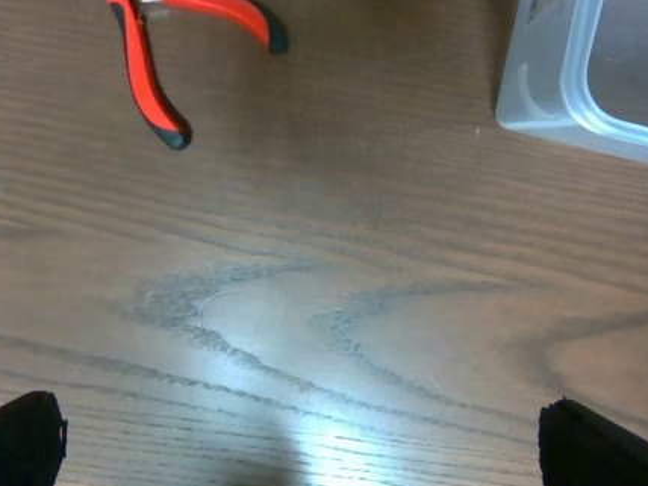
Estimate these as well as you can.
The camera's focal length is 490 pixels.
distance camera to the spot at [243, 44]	0.253 m
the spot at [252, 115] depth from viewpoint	0.258 m
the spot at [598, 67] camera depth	0.264 m
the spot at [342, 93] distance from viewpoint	0.259 m
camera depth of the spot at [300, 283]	0.270 m
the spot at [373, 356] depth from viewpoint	0.278 m
